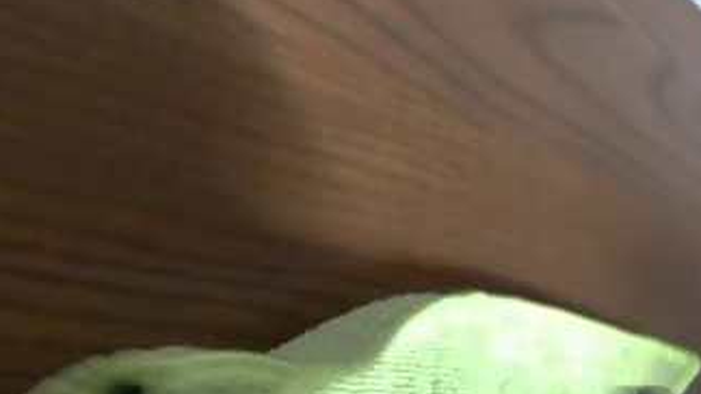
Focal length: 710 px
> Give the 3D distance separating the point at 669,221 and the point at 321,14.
about 25.3 cm
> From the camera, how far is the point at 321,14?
about 21.5 cm
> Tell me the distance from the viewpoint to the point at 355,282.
about 20.6 cm
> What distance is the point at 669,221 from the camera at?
about 37.5 cm
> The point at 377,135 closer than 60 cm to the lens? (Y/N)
Y
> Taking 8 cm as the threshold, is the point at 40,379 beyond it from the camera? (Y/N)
Y
